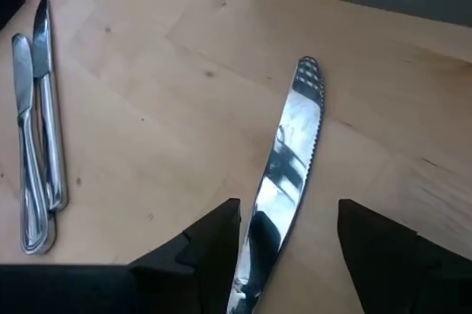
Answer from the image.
[request] How far ahead of the fingertips, in the direction they point, is the slim handle located at [56, 182]? A rough figure will do. Answer in a sentence.
[reply] Ignoring sideways offset, the slim handle located at [56, 182] is ahead of the fingertips along the tool axis by 6 cm.
[request] Vertical offset of the knife blade located at [42, 46] w.r.t. gripper axis, tool frame. A rough figure will do. Answer in a sentence.
[reply] Aligning the fingers with the knife blade located at [42, 46], as seen in the wrist camera, takes a vertical move of 6 cm up.
[request] Does the end effector have to travel left to line up with the knife blade located at [42, 46]? (Y/N)
[reply] Y
[request] Which way is the slim handle located at [56, 182], left or right of the gripper jaws? Answer in a sentence.
[reply] The side of the gripper that the slim handle located at [56, 182] is on is the left.
[request] How much more must the gripper move forward for its fingers to be level with the knife blade located at [42, 46]? A rough figure will do. Answer in a sentence.
[reply] Counting only the direction the gripper points, the knife blade located at [42, 46] is ahead of the jaw tips by 14 cm.
